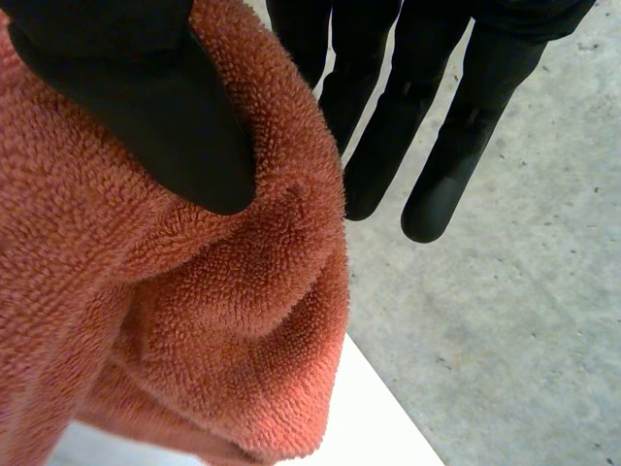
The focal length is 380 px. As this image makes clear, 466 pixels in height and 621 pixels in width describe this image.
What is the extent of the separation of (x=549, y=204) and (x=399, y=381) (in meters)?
0.375

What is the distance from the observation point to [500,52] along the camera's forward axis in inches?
3.96

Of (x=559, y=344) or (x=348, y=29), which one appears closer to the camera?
(x=348, y=29)

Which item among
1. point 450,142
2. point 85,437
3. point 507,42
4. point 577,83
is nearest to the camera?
point 507,42

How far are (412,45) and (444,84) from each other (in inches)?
22.61

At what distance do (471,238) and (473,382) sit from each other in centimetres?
23.3

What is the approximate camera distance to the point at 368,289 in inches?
27.00

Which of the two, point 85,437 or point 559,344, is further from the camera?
point 559,344

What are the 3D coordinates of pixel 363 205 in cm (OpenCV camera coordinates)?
(1.9, -0.8, 13.2)

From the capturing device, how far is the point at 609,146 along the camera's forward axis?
1.735 ft

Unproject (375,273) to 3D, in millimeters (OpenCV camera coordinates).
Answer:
(122, 77, 679)

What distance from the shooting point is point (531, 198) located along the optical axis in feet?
1.875

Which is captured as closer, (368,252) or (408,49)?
(408,49)

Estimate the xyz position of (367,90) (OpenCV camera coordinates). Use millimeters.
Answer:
(21, -48, 133)

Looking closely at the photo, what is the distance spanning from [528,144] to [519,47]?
556 mm

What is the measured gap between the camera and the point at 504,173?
58.7 cm

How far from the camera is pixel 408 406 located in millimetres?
656

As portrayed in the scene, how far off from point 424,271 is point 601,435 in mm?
329

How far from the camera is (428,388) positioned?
64.2 centimetres

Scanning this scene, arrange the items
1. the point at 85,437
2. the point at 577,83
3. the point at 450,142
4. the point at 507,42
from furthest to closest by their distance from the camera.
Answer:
the point at 577,83 > the point at 85,437 > the point at 450,142 > the point at 507,42

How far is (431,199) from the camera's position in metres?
0.119

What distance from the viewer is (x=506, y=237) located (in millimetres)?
587

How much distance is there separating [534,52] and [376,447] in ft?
1.805
